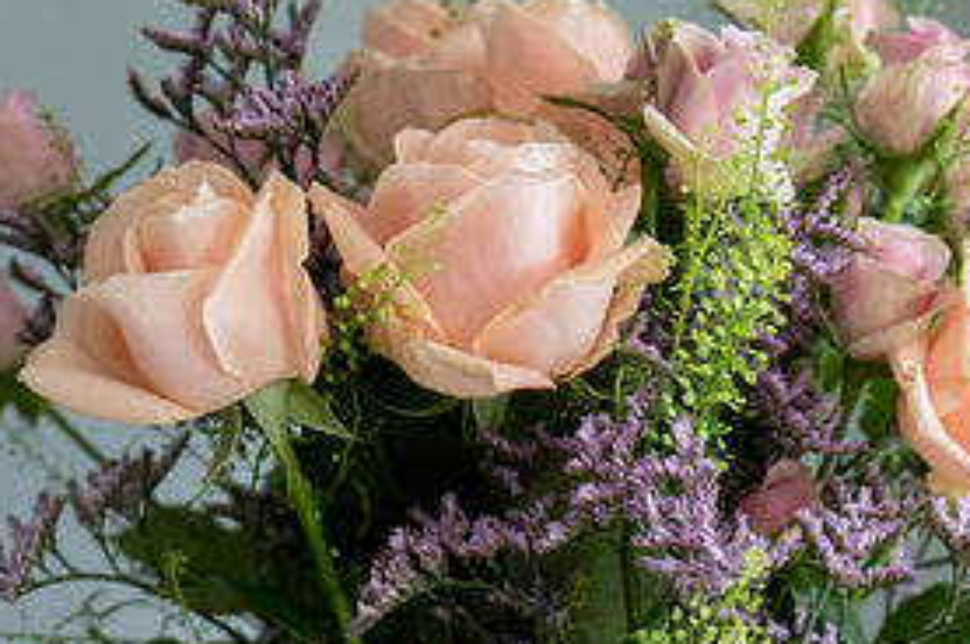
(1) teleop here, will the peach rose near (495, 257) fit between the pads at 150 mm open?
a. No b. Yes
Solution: b.
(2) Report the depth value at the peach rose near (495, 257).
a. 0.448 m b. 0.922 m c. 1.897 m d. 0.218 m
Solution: b.
